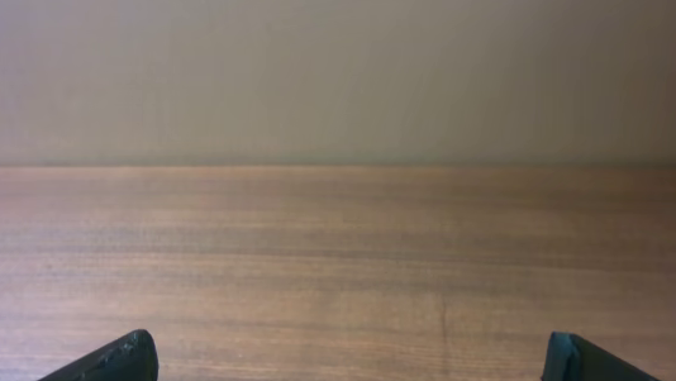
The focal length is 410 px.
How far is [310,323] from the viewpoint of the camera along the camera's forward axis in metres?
0.351

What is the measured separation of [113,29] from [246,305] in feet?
1.489

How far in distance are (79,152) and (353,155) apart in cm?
44.7

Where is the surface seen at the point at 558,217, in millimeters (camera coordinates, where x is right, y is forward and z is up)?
(266, 481, -32)

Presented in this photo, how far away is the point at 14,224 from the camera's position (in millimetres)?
525

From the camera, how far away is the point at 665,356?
29.8 centimetres

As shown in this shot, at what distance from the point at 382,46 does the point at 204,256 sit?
35.9 centimetres

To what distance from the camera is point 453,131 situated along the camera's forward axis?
2.014 ft

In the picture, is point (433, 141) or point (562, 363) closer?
point (562, 363)

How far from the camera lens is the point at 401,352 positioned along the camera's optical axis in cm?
31.8

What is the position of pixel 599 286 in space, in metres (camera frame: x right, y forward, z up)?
(0.246, 0.370, -0.090)

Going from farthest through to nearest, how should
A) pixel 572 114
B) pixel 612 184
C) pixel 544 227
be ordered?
pixel 572 114, pixel 612 184, pixel 544 227

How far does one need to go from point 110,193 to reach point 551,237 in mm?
579

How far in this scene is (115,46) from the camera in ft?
1.963

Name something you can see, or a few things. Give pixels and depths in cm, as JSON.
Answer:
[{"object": "plain beige wall", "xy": [361, 62], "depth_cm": 57.9}]

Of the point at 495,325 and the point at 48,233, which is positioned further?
the point at 48,233

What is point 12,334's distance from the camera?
35.9cm

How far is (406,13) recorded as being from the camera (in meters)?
0.543
